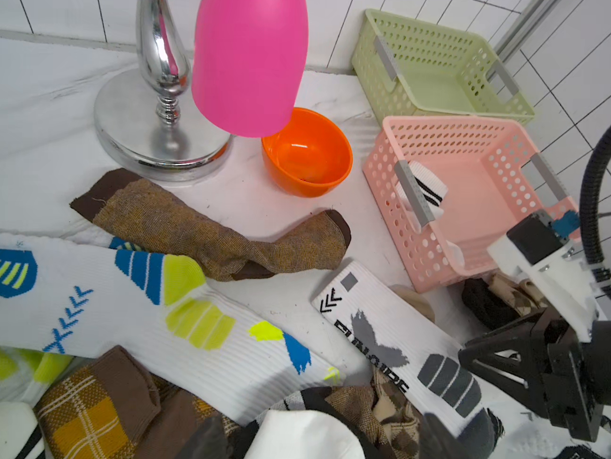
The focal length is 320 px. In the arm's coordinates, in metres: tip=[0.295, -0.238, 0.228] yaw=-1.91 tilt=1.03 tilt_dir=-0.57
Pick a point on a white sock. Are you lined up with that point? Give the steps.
White sock: at (248, 364)
Spot straight below the gripper: (218, 436)
Error right in the picture: about 0.015 m
Error up in the picture: about 0.051 m
Picture right, in the arm's axes = (cos(yaw), sin(yaw)) = (cos(-1.91), sin(-1.91)) = (-0.333, -0.943)
Picture up, in the arm's axes = (-sin(yaw), cos(yaw)) = (0.943, -0.333)
Move = error right * picture right + error up * picture up = 0.015 * (-0.333, -0.943) + 0.051 * (0.943, -0.333) = (0.043, -0.031) m
Target = tip + move = (0.295, -0.238) + (0.043, -0.031) = (0.338, -0.269) m
Distance to move = sqrt(0.043^2 + (-0.031)^2) = 0.053 m
Lined up (within 0.02 m)? 0.053 >= 0.02, so no
